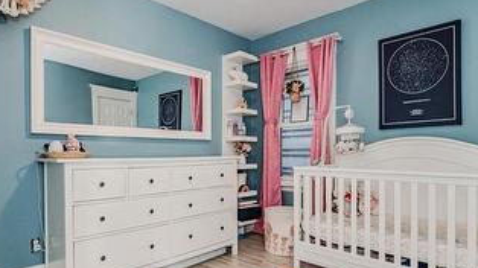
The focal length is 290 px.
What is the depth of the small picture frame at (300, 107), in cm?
330.1
